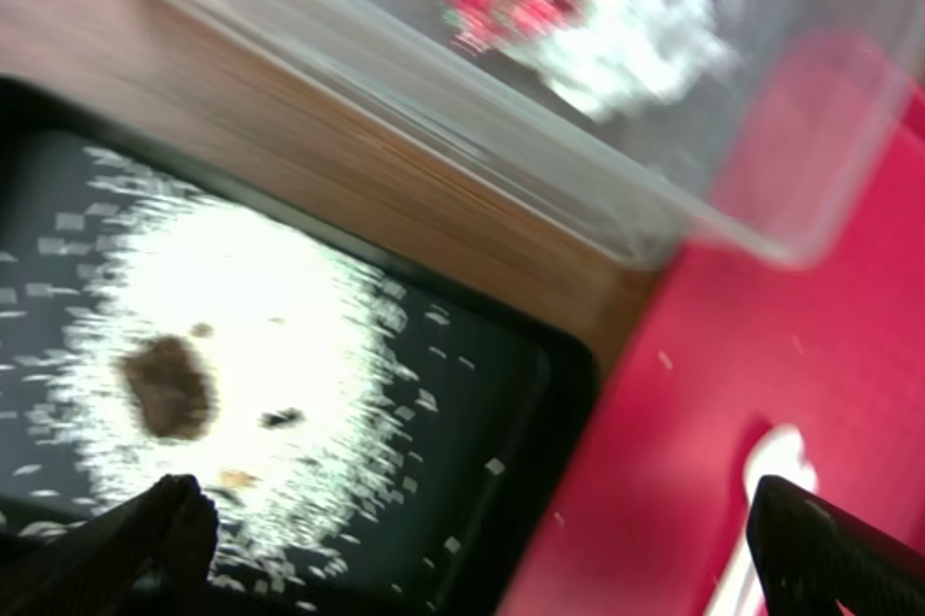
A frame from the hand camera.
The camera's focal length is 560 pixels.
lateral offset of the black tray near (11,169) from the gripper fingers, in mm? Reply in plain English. Measured left/right from the fingertips, the black tray near (11,169) sits 183 mm left.
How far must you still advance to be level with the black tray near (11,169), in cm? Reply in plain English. Along the gripper's pointing direction, the black tray near (11,169) lies ahead of the fingertips by 14.5 cm.
